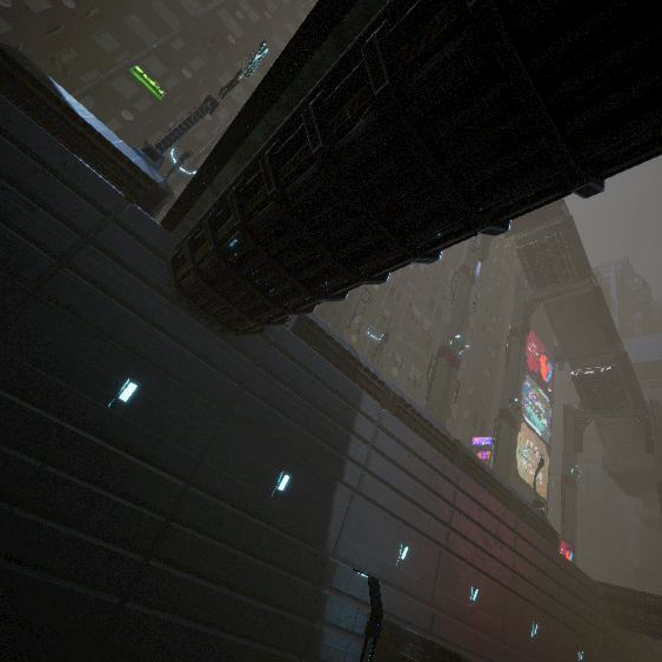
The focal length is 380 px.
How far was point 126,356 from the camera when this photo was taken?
1034 centimetres

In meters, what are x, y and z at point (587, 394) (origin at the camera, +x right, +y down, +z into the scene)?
(25.71, 6.38, 37.72)

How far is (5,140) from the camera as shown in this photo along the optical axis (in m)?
9.47

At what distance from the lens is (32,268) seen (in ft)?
30.3

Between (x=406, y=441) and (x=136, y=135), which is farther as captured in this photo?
(x=136, y=135)

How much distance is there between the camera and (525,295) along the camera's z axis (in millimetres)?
39796

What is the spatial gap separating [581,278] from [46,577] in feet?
134

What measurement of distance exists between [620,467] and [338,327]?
39457mm

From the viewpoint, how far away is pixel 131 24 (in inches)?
991

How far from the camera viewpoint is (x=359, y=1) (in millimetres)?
5694

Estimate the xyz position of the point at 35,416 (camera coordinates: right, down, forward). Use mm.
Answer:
(-6806, 1984, 8661)

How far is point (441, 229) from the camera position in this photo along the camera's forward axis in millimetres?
6179

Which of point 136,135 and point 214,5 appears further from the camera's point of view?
point 214,5

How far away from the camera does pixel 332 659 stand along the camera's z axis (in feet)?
39.6

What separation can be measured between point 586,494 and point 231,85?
72627 mm

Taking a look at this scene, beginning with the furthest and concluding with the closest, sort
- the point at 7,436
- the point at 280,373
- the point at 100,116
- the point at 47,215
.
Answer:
the point at 100,116 → the point at 280,373 → the point at 47,215 → the point at 7,436

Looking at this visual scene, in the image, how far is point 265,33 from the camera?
109 feet

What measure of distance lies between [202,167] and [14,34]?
1935 cm

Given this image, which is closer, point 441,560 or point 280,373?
point 280,373

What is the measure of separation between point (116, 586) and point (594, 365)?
43.4 metres

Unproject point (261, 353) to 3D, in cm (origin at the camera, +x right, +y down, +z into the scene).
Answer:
(-243, 79, 1319)

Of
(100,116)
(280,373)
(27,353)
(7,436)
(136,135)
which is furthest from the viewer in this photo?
(136,135)

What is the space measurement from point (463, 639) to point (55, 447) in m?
17.8
